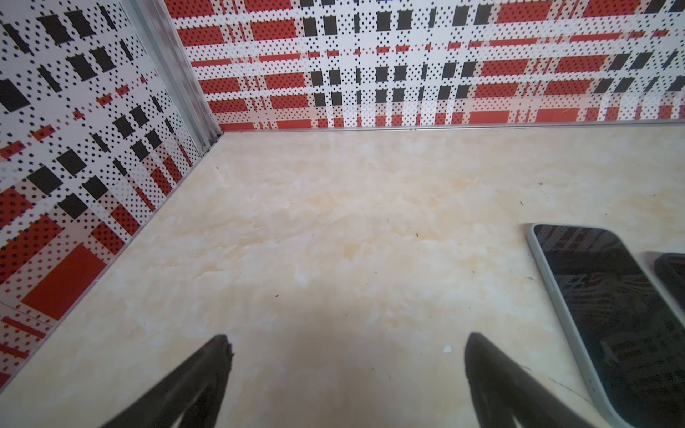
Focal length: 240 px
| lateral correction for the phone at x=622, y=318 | Right by 20cm |
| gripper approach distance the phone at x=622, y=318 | 6cm |
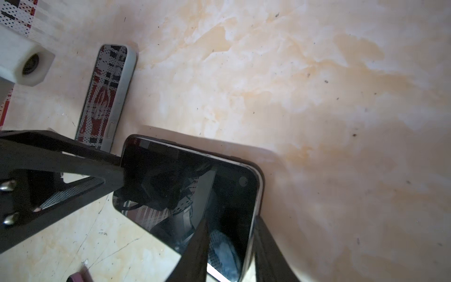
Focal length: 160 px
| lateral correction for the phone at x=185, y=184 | Left by 3cm |
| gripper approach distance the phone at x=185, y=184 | 4cm |
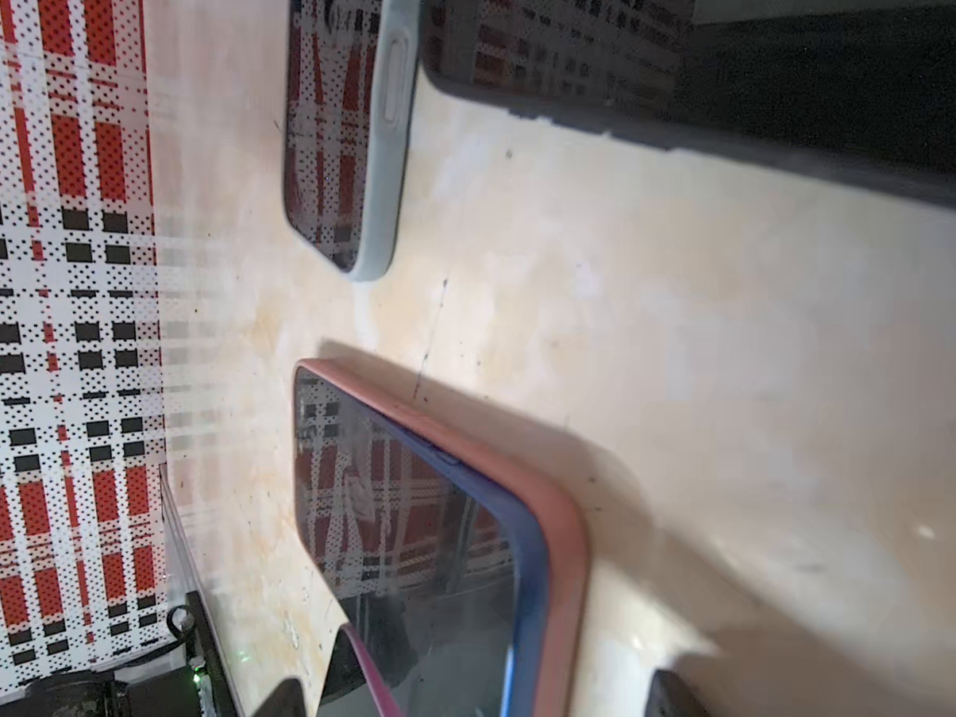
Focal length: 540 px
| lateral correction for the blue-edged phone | Left by 1cm |
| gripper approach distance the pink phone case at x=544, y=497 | 3cm |
